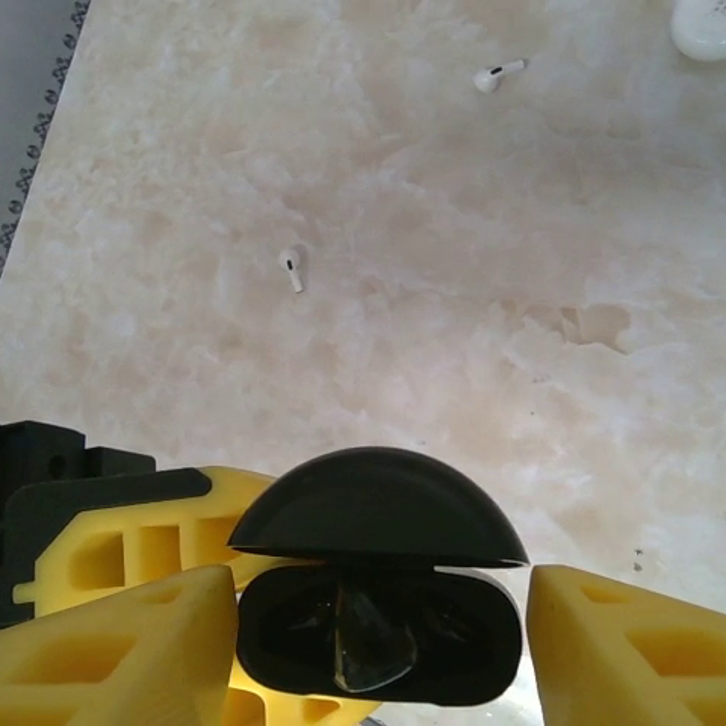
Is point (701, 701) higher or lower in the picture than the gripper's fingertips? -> Lower
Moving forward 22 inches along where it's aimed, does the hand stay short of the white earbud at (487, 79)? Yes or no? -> No
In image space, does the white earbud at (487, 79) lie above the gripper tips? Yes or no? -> Yes
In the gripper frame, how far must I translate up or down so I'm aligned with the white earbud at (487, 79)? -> Up by 2.9 inches
